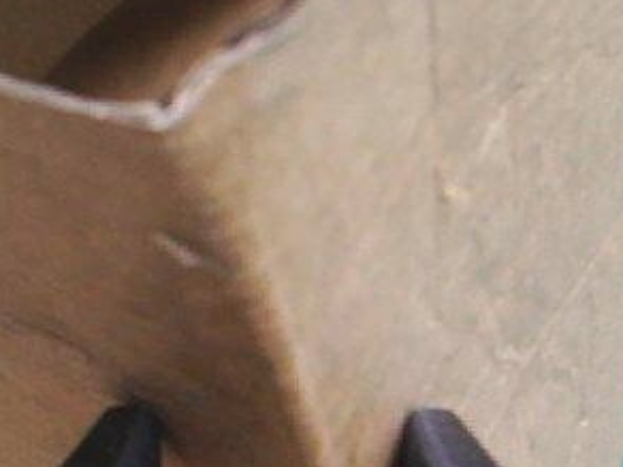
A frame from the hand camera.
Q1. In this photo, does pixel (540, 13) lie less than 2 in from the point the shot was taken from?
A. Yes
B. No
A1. B. No

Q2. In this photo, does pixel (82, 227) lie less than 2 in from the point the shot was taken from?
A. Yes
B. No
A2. B. No

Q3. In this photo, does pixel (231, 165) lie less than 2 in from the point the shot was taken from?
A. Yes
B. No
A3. B. No

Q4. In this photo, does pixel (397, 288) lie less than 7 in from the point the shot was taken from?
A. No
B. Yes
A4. B. Yes

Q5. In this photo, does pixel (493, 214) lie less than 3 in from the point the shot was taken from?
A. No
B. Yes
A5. A. No

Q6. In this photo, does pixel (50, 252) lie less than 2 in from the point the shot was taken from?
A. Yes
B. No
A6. B. No

